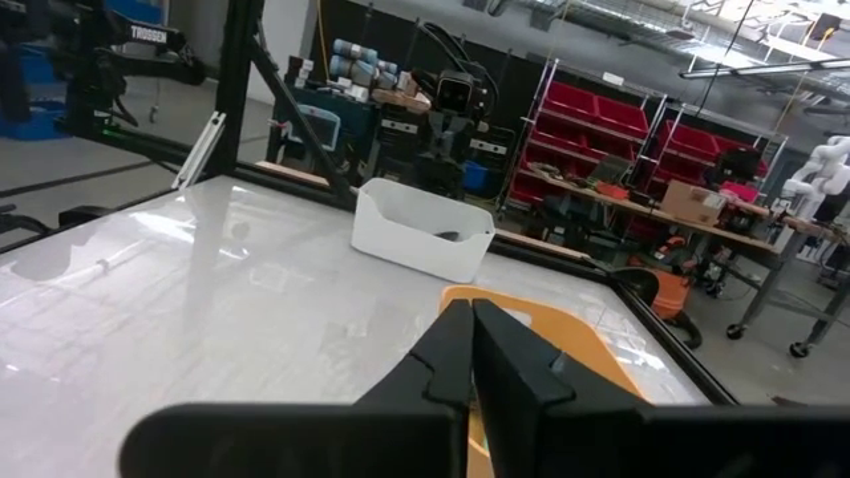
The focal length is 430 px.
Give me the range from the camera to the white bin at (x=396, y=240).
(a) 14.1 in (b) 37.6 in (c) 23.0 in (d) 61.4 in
c
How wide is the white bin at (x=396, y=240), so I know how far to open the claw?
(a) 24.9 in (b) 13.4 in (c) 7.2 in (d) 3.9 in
c
